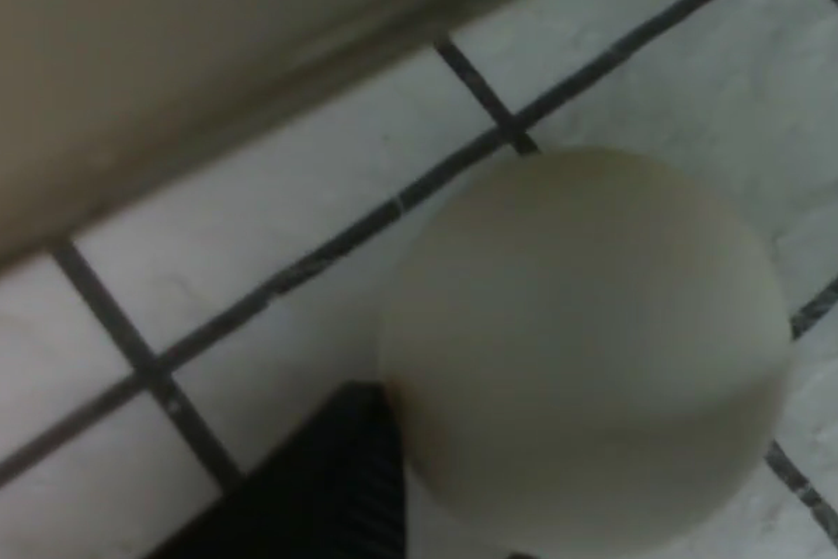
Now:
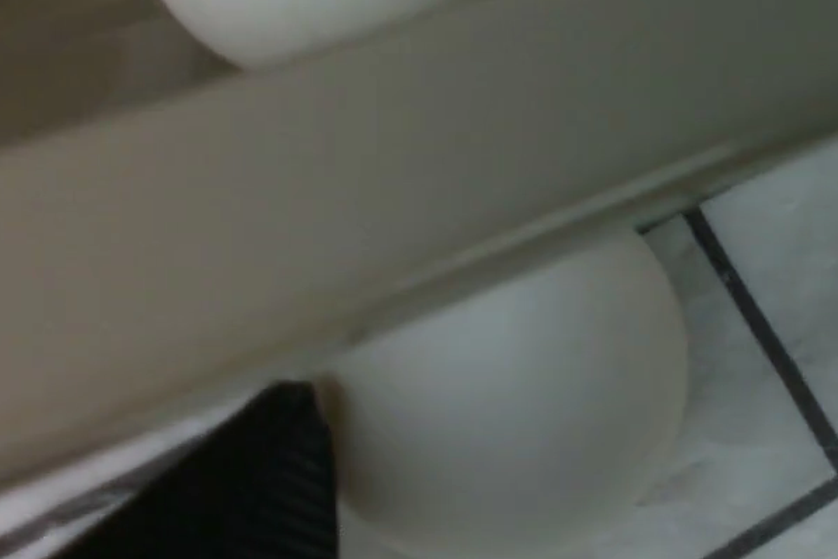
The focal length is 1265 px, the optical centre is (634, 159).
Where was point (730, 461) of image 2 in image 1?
out of view
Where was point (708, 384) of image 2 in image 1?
out of view
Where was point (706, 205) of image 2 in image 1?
out of view
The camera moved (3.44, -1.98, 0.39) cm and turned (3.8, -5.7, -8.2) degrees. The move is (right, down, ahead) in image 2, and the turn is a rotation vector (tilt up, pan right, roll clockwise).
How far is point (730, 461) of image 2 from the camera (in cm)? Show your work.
In image 1: out of view, so can't triangulate
Depth by eye ≈ 15.4 cm
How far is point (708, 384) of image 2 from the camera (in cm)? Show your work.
In image 1: out of view, so can't triangulate
Depth by eye ≈ 15.7 cm
